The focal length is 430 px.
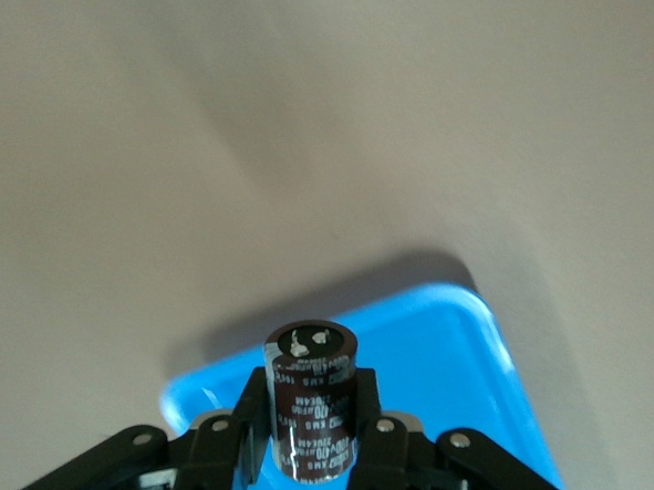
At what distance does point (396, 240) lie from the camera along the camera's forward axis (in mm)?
299

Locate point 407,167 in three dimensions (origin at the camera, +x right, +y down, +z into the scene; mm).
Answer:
(53, -51, 280)

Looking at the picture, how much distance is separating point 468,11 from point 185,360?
32.7 centimetres

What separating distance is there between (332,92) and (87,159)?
17.9 cm

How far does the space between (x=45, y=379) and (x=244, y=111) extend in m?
0.30

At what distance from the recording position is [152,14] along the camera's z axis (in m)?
0.27

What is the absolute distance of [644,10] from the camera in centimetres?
23.1

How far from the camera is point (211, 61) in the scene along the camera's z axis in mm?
270

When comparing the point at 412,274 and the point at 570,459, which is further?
the point at 570,459

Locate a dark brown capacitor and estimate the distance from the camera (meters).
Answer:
[310,402], 0.128 meters

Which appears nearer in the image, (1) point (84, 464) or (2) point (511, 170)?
(1) point (84, 464)

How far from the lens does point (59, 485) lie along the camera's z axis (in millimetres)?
94

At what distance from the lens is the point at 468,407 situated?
0.34m

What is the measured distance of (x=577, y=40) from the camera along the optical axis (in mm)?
241

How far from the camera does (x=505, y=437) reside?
0.35m

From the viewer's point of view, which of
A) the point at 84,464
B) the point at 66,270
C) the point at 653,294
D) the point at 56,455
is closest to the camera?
the point at 84,464

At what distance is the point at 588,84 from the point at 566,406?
0.24 meters

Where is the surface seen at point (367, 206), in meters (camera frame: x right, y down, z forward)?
(0.028, -0.026, 0.293)
